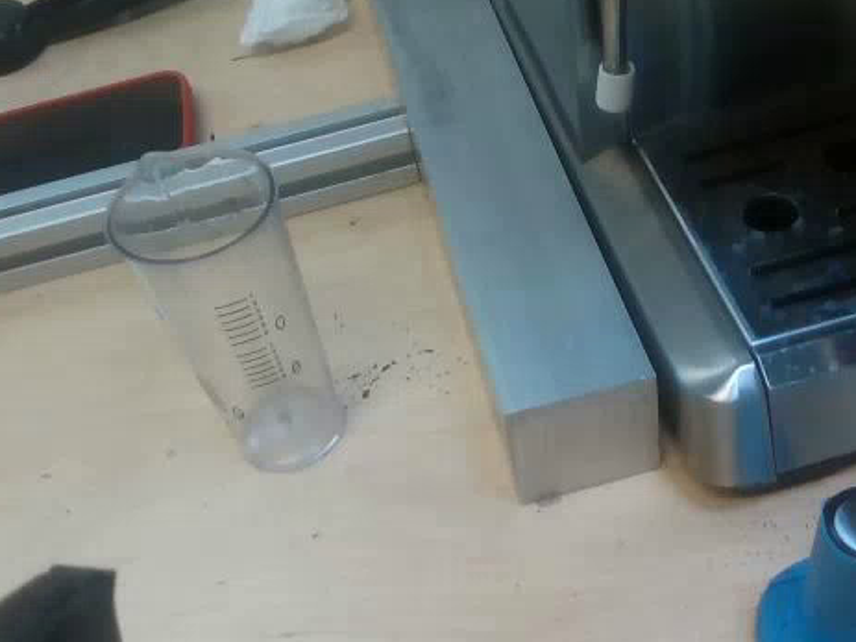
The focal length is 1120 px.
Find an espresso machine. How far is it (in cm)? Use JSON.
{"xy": [855, 221], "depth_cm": 37.9}
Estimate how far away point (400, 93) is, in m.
0.474
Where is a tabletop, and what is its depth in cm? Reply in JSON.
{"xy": [41, 461], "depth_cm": 43.6}
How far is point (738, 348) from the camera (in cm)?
35.1
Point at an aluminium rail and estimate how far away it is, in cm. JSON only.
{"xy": [32, 224], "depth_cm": 49.7}
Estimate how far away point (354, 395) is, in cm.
43.7
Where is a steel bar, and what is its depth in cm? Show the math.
Pixel: (505, 221)
Edges: (436, 207), (562, 169)
Apparent size = sqrt((562 - 436)^2 + (207 - 169)^2) = 132 px
Real size ≈ 5.0 cm
Depth = focal length * real size / apparent size = 1120 * 5.0 / 132 = 42.4 cm
